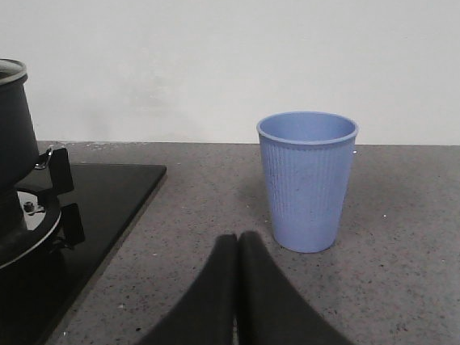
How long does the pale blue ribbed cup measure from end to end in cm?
12.3

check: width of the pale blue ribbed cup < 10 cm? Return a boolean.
true

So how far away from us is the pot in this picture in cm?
32.1

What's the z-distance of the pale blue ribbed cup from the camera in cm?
28.6

